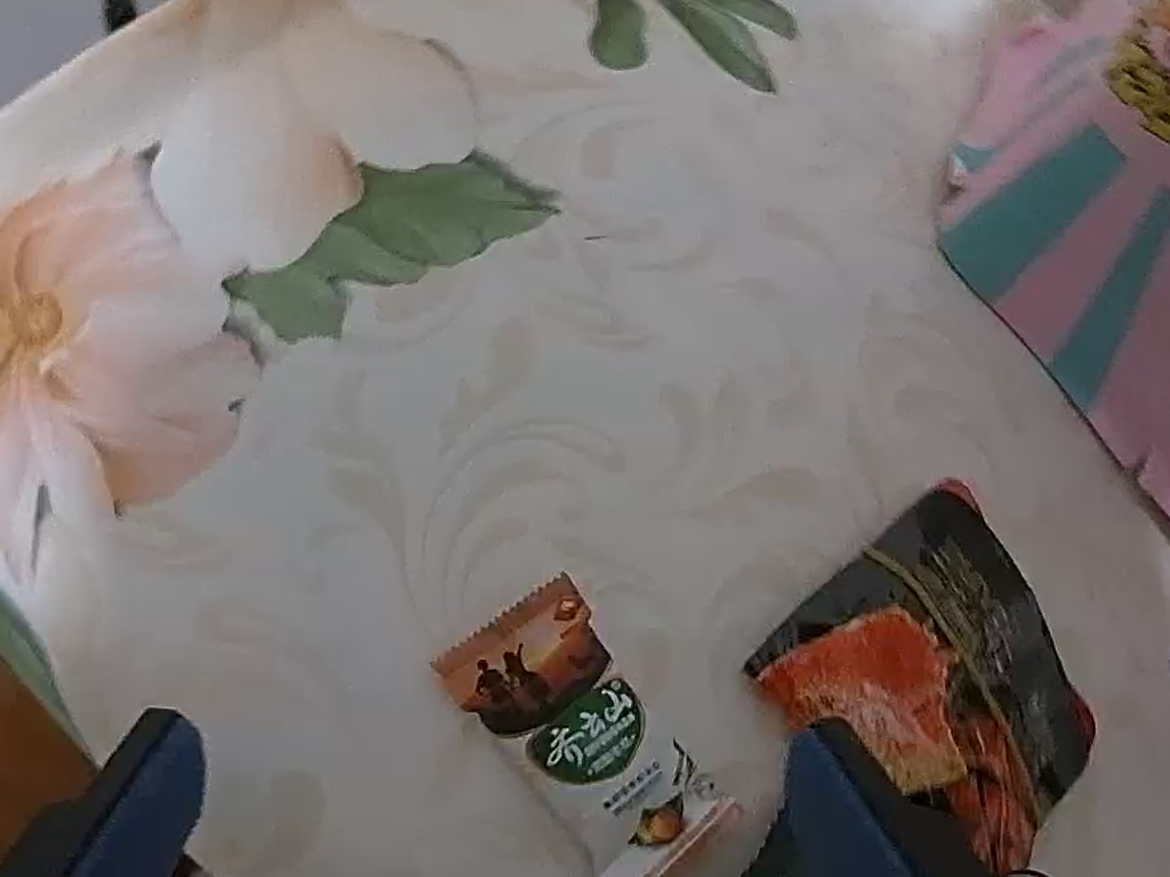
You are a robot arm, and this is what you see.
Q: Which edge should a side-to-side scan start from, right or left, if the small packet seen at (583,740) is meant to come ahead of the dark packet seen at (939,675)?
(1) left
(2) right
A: 1
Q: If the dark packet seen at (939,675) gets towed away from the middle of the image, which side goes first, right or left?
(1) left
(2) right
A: 2
